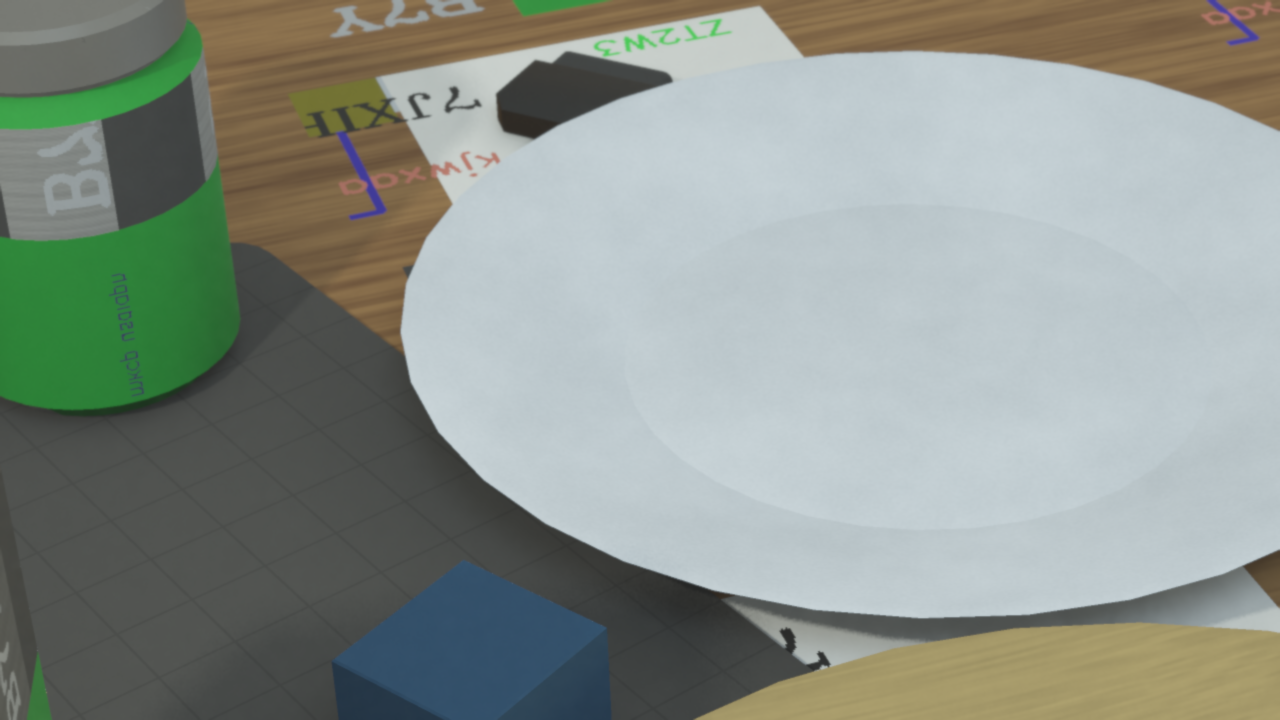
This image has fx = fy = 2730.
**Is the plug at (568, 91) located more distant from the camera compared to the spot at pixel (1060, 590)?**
Yes

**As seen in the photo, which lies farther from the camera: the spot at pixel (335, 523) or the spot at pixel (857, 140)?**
The spot at pixel (857, 140)

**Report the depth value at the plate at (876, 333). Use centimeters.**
62.2 centimeters

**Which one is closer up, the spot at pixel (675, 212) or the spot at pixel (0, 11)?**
The spot at pixel (0, 11)

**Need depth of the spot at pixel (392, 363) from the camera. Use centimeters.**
62.2 centimeters

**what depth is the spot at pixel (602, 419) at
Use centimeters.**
59.1 centimeters

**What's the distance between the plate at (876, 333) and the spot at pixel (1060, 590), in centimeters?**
11.7 centimeters

